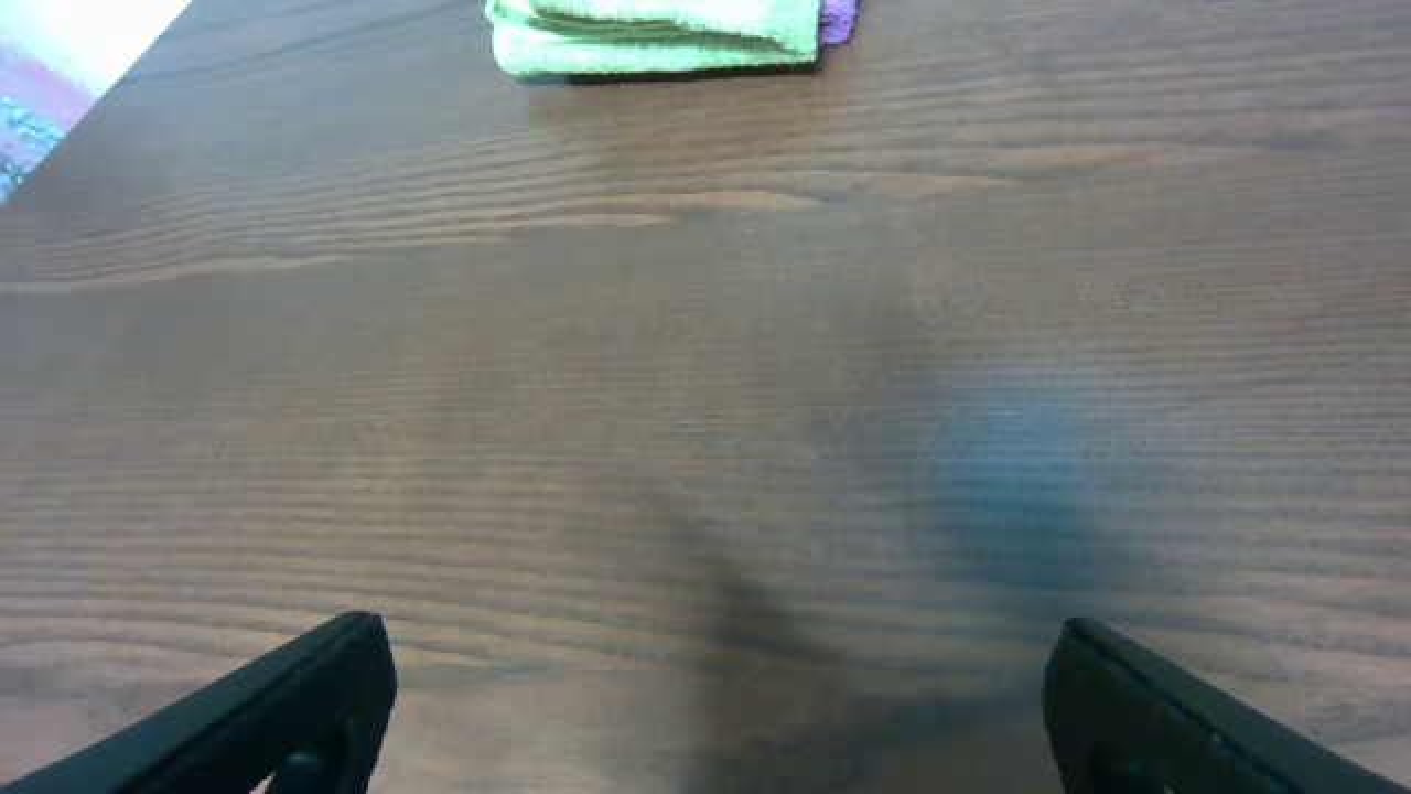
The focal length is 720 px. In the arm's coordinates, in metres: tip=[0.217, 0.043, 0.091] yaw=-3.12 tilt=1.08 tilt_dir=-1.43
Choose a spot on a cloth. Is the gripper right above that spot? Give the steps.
Cloth: at (561, 36)
Where the gripper would land: (792, 766)
Offset right in the picture: about -0.091 m
Offset up in the picture: about 0.317 m
Picture right, in the arm's axes = (cos(yaw), sin(yaw)) = (cos(-3.12), sin(-3.12)) = (-1.000, -0.022)
Picture up, in the arm's axes = (-sin(yaw), cos(yaw)) = (0.022, -1.000)
Move = offset right * picture right + offset up * picture up = -0.091 * (-1.000, -0.022) + 0.317 * (0.022, -1.000) = (0.098, -0.315) m
Target = tip + move = (0.217, 0.043) + (0.098, -0.315) = (0.315, -0.272) m
Length of the move = sqrt(0.098^2 + (-0.315)^2) = 0.330 m
Lined up (within 0.02 m)? 0.330 >= 0.02, so no
